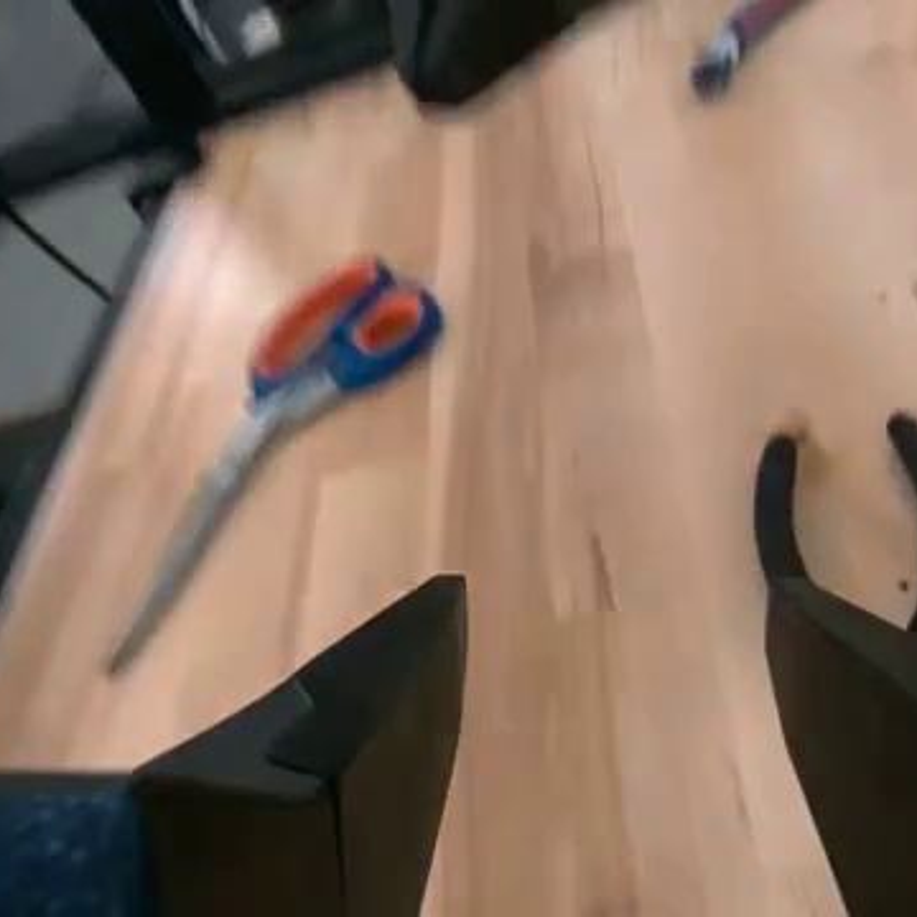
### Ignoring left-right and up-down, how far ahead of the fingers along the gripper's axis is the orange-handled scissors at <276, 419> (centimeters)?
22.3 centimeters

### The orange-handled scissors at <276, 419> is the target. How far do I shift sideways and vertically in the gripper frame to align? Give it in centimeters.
12.0 centimeters left, 4.5 centimeters down

